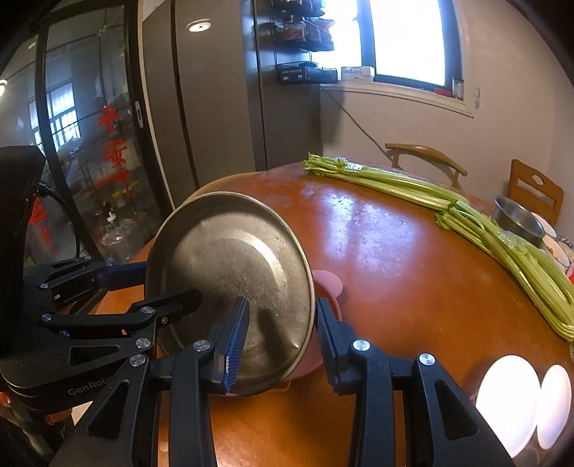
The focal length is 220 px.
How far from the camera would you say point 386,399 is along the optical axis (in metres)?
0.049

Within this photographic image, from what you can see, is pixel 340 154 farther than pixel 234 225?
Yes

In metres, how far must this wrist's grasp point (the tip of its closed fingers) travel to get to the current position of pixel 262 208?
0.062

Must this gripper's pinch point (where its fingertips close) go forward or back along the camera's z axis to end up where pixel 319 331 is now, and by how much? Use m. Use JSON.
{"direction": "back", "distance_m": 0.026}

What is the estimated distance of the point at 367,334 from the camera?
21.1cm

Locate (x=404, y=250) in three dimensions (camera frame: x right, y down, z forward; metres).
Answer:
(0.189, 0.008, 0.308)

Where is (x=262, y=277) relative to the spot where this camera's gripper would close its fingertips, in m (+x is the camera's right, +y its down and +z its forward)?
(-0.015, -0.016, 0.014)

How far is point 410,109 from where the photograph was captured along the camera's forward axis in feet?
2.935

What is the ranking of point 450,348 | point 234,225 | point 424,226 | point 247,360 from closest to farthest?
point 247,360 → point 234,225 → point 450,348 → point 424,226

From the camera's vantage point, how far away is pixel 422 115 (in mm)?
875

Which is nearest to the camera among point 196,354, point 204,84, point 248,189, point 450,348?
point 196,354

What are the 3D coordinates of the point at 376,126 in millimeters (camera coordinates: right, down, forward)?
(540, -689, 1074)

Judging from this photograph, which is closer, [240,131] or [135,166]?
[240,131]

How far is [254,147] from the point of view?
0.834 m

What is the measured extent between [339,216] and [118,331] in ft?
1.213

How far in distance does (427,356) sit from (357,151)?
1382mm

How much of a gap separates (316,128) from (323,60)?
1.568 ft

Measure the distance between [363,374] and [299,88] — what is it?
3.928ft

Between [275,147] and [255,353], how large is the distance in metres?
0.967

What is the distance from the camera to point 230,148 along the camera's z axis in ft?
2.921

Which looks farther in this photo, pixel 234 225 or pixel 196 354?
pixel 234 225

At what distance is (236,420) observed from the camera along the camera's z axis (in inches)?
5.85

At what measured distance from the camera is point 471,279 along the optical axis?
9.69 inches

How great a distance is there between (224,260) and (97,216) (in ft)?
5.086

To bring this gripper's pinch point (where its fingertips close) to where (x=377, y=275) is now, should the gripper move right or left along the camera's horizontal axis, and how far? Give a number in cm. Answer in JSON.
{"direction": "right", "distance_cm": 12.4}

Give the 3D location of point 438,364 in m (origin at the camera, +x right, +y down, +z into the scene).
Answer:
(0.058, 0.045, 0.059)

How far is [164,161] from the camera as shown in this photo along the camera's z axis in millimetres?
1294
